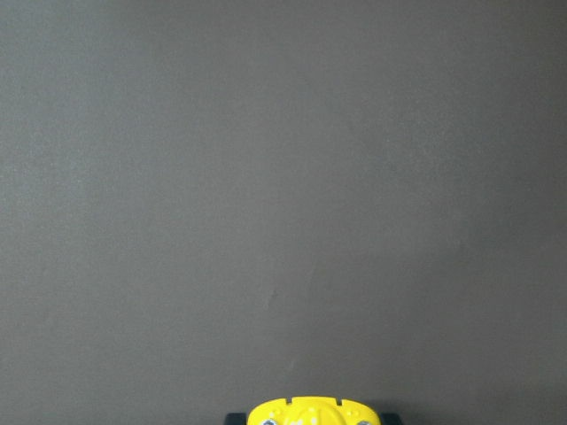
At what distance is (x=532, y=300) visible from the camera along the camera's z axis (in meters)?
0.187

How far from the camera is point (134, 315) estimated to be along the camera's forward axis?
18.2 centimetres

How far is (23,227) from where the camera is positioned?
18.6 cm

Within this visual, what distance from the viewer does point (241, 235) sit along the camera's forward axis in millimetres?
188

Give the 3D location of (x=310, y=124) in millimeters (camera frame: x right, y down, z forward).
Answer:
(13, -43, 197)

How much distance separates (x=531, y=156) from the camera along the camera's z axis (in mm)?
197

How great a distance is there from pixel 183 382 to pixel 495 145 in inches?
7.09

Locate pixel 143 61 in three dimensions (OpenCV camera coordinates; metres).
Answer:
(-0.068, -0.074, 0.199)

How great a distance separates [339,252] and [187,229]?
7.0 cm

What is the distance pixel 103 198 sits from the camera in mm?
189

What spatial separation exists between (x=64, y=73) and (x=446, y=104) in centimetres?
18.5

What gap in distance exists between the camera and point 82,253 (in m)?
0.185

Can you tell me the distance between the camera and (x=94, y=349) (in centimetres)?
18.0

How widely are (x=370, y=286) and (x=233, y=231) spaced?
0.220ft

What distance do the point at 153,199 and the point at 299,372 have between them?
0.101 meters

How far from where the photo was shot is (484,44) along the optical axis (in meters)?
0.204

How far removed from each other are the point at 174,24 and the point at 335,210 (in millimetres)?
120

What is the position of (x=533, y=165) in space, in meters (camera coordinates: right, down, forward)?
(0.119, -0.024, 0.196)
